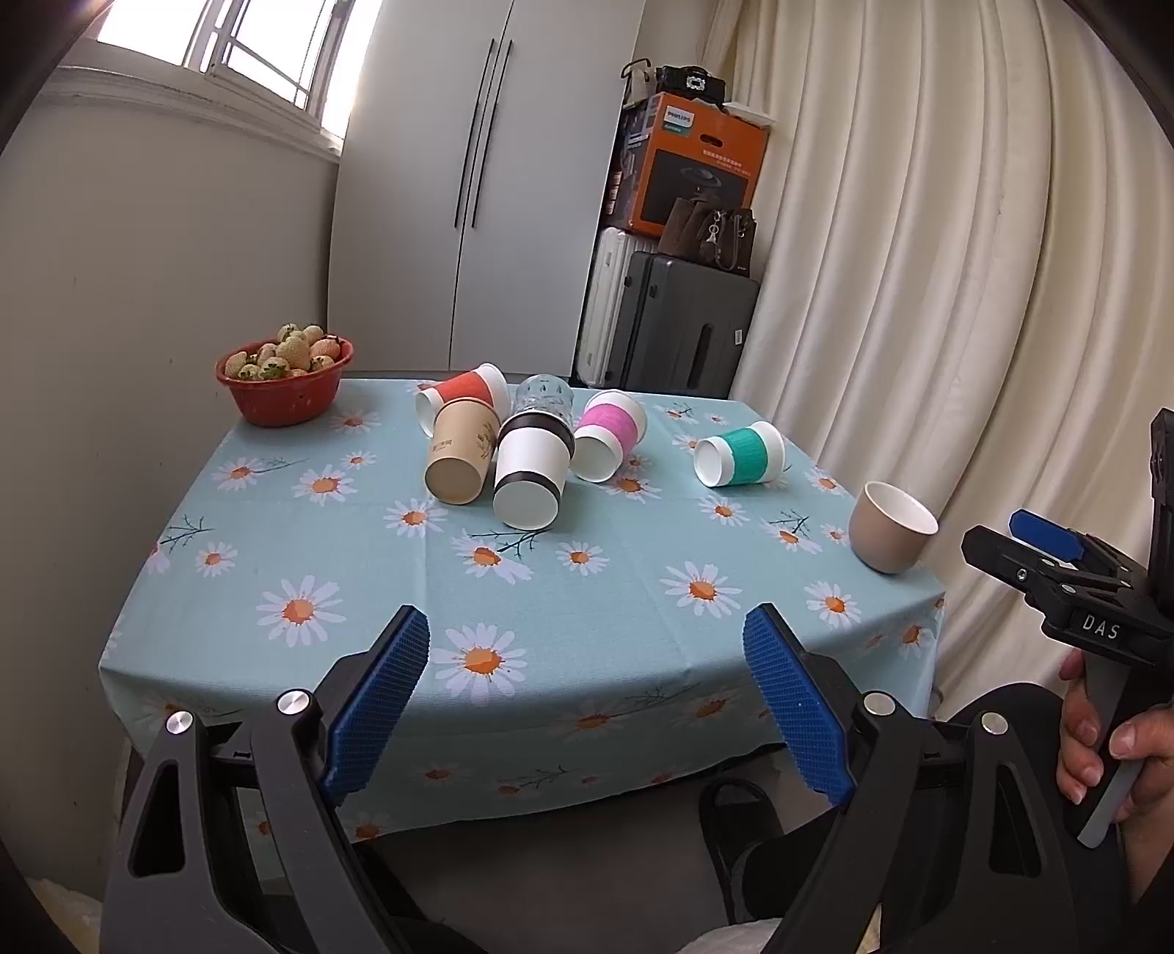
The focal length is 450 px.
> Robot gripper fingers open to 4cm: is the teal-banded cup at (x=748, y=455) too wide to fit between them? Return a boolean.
True
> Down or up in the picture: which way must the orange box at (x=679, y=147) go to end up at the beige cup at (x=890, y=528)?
Down
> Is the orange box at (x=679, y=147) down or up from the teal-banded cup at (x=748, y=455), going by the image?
Up
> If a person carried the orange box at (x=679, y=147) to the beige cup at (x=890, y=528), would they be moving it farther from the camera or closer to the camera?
Closer
